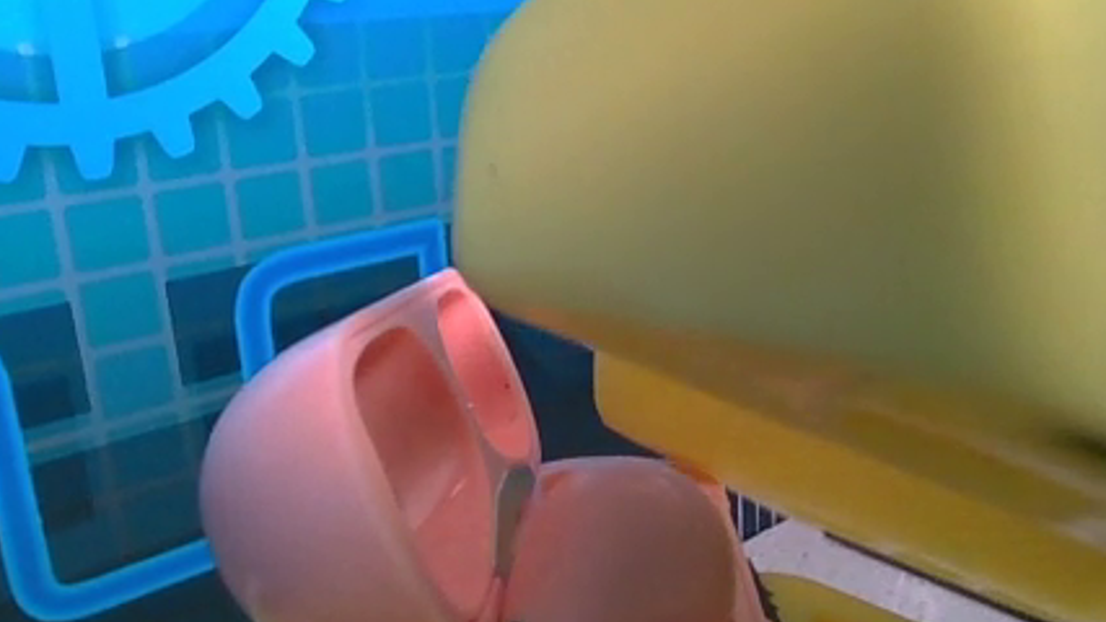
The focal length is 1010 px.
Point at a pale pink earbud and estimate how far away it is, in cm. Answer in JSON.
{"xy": [622, 576], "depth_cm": 6.5}
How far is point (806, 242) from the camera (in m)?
0.034
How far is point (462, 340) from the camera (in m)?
0.094
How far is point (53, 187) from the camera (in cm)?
42.8
